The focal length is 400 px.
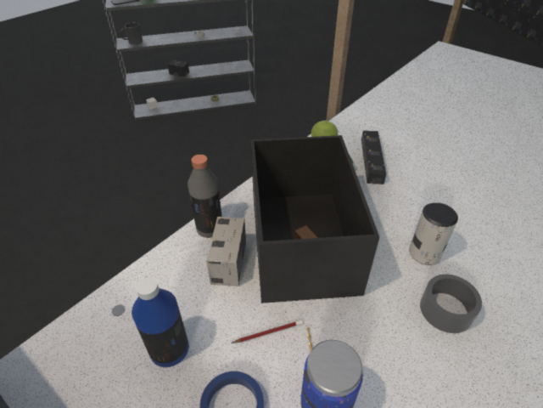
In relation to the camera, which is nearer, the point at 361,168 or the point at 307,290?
the point at 307,290

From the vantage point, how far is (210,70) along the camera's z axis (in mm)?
2765

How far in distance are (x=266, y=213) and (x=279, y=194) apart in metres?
0.066

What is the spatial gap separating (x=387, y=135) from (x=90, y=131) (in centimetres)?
216.0

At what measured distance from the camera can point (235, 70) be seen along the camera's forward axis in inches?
108.47

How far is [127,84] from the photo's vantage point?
2615 mm

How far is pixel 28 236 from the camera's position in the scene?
199.6 centimetres

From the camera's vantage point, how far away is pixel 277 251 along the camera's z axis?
2.204 ft

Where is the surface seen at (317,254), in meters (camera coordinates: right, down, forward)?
(0.079, 0.086, 0.687)

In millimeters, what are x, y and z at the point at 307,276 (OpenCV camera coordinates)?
(65, 131, 727)

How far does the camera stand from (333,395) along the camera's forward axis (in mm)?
529

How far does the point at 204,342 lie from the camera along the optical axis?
0.715 metres

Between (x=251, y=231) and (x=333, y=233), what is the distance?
0.184 metres

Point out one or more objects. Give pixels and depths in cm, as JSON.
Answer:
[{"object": "pencil", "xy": [268, 331], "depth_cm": 72.2}, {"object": "box", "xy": [226, 252], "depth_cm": 76.8}, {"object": "bottle", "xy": [204, 196], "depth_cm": 81.2}]

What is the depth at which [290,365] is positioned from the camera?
68.6cm

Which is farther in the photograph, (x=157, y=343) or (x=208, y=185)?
(x=208, y=185)

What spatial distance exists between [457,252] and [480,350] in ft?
0.736

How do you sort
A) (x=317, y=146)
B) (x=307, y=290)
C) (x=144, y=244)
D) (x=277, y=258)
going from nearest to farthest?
1. (x=277, y=258)
2. (x=307, y=290)
3. (x=317, y=146)
4. (x=144, y=244)
